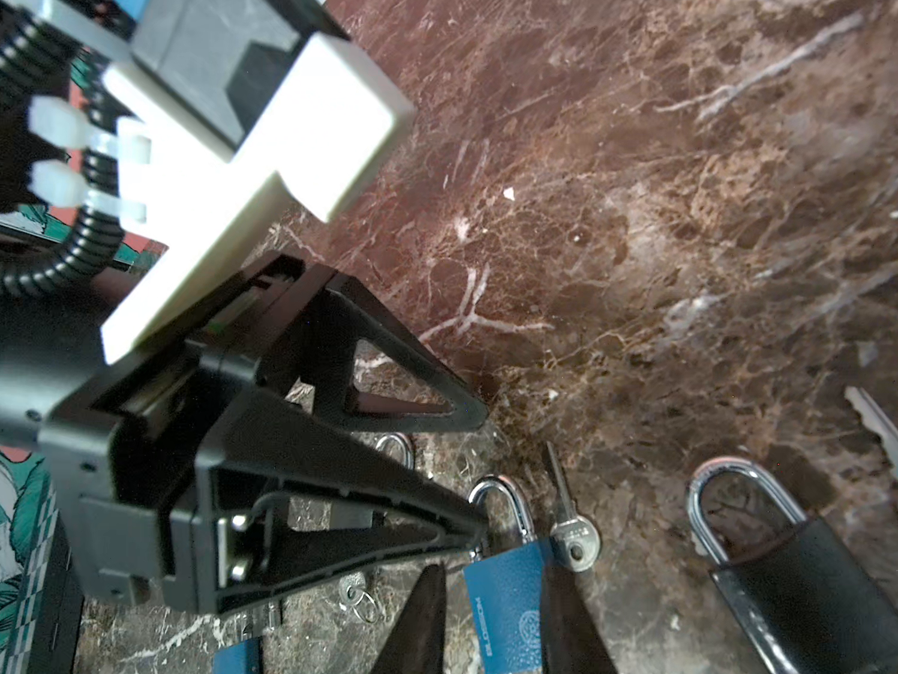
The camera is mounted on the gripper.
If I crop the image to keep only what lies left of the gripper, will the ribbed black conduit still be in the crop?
yes
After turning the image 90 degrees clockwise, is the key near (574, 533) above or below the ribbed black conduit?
below
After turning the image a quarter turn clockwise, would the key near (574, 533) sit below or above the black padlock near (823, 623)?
above
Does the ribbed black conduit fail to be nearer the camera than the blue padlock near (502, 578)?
no
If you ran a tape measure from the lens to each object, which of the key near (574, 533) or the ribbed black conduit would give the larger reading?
the key
